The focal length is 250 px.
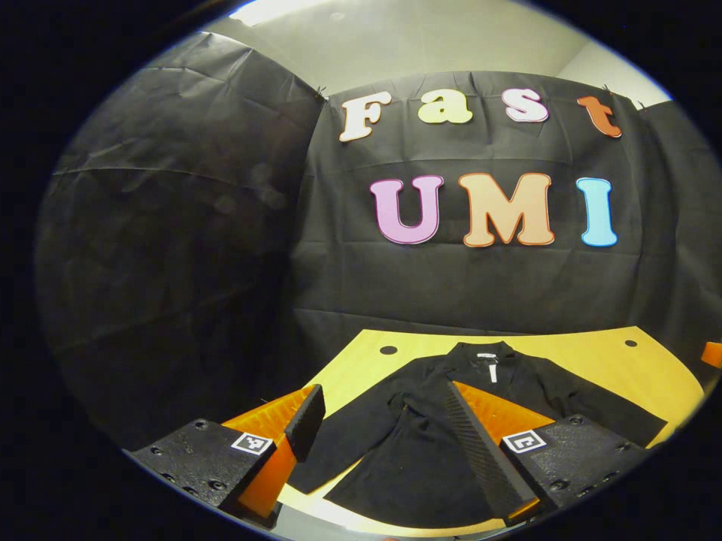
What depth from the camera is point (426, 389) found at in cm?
42.2

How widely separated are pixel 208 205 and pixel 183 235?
137 mm

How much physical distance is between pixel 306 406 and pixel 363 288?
0.889 m

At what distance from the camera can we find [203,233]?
56.2 cm

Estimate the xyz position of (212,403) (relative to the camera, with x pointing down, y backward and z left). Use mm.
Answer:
(425, -478, 442)

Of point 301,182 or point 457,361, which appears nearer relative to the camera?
point 457,361

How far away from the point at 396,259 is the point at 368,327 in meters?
0.351

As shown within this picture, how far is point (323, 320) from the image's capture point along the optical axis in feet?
3.426

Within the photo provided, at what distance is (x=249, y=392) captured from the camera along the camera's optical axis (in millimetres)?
673

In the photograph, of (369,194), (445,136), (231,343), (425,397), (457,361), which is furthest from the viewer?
(369,194)

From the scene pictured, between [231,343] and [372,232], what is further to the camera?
[372,232]

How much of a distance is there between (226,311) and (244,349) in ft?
0.562

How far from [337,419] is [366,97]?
1.447 meters

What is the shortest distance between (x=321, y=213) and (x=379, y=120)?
579 millimetres

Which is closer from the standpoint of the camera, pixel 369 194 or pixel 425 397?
pixel 425 397

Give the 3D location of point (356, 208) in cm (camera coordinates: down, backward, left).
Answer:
(-30.6, -100.5, 2.2)

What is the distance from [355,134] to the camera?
0.982 m

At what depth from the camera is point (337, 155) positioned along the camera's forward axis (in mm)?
1033

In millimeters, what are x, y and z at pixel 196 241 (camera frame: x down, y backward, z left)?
(-90, -539, 456)

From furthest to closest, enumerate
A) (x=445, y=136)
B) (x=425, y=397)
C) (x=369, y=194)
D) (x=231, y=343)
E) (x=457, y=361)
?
(x=369, y=194) > (x=445, y=136) > (x=231, y=343) > (x=457, y=361) > (x=425, y=397)

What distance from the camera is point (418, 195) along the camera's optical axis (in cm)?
85.9

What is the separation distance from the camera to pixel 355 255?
1.009 metres

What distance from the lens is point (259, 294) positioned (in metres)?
0.823
